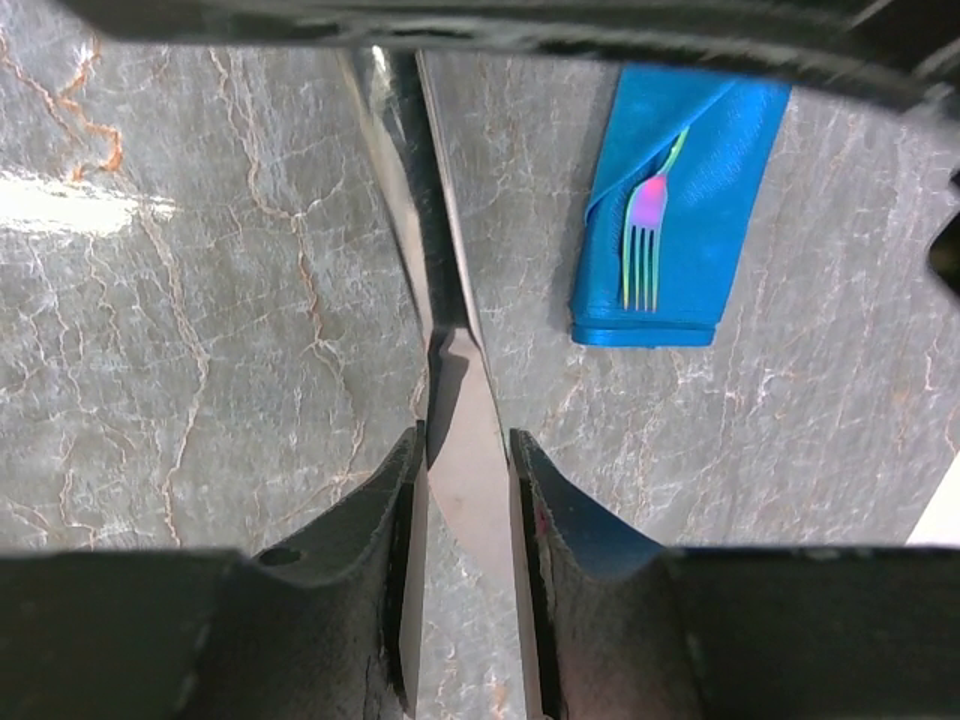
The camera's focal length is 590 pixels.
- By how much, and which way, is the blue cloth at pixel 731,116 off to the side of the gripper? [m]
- 0.119 meters right
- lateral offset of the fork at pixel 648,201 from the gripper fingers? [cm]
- 8.2 centimeters right
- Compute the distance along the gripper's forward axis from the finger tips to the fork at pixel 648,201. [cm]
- 15.0 centimeters
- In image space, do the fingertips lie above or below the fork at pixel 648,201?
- below
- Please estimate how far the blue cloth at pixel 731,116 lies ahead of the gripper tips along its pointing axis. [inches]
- 6.9 inches
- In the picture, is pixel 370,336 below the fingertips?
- no
